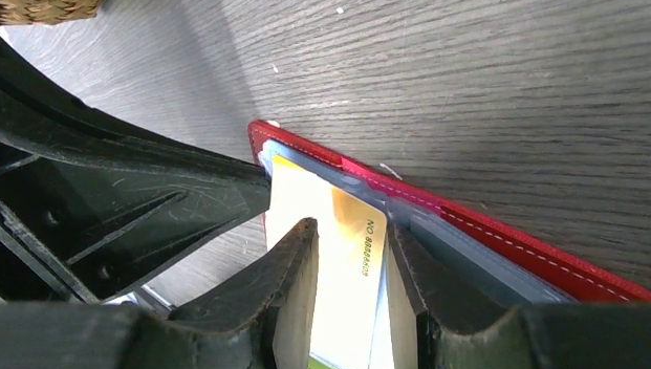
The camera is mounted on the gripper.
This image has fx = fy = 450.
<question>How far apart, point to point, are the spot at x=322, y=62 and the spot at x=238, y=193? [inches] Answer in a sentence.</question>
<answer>In the real scene, the spot at x=322, y=62 and the spot at x=238, y=193 are separated by 2.6 inches, point to point.</answer>
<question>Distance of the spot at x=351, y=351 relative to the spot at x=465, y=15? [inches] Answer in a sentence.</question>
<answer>Measured point to point, the spot at x=465, y=15 and the spot at x=351, y=351 are 5.2 inches apart.</answer>
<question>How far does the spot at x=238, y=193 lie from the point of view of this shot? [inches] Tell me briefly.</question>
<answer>The camera depth at the spot at x=238, y=193 is 7.3 inches.</answer>
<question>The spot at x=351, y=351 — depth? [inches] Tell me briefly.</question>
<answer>The camera depth at the spot at x=351, y=351 is 7.1 inches.</answer>
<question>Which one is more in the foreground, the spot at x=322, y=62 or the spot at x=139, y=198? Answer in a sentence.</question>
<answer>From the camera's viewpoint, the closer of the spot at x=322, y=62 and the spot at x=139, y=198 is the spot at x=322, y=62.</answer>
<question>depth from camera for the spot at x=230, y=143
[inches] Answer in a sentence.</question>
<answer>Looking through the camera, the spot at x=230, y=143 is about 8.9 inches away.</answer>
